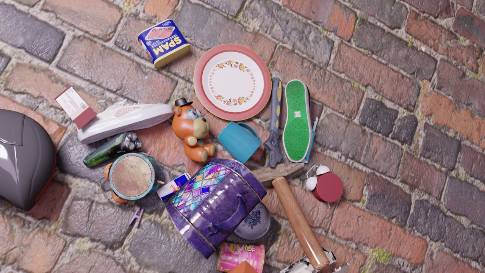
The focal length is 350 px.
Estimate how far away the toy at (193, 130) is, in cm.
91.8
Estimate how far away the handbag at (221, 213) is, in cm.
83.0
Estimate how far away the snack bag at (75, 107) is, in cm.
86.0
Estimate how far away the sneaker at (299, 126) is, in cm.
101.2
